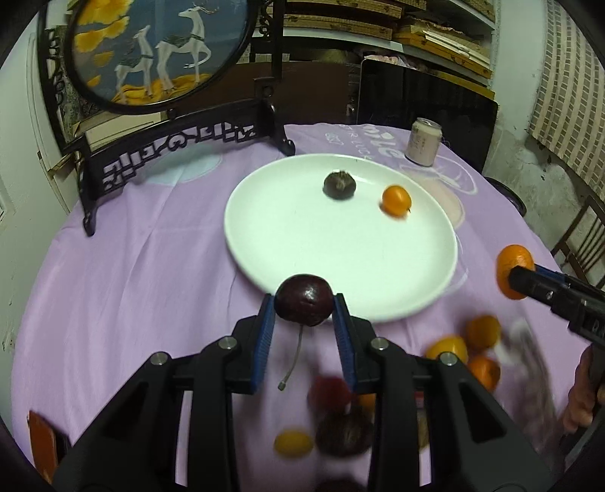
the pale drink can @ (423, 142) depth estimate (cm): 38
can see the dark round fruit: True.
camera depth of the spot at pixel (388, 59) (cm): 84
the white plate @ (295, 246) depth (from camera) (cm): 24
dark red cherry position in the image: (304, 299)
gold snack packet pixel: Not found.
